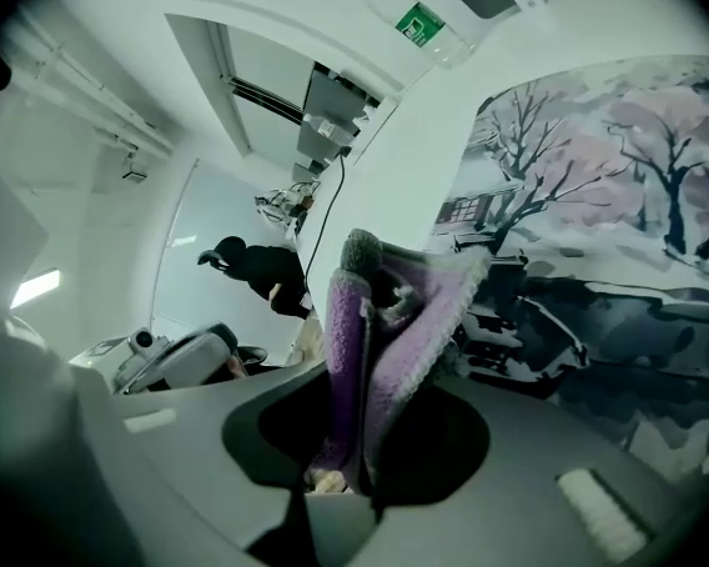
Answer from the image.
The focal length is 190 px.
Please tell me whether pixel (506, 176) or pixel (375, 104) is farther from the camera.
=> pixel (375, 104)
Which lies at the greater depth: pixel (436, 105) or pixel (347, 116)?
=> pixel (347, 116)
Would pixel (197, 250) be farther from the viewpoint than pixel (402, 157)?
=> yes
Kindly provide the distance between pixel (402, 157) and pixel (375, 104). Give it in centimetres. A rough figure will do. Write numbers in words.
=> forty-eight centimetres
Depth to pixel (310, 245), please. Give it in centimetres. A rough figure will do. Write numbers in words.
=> fifty-nine centimetres
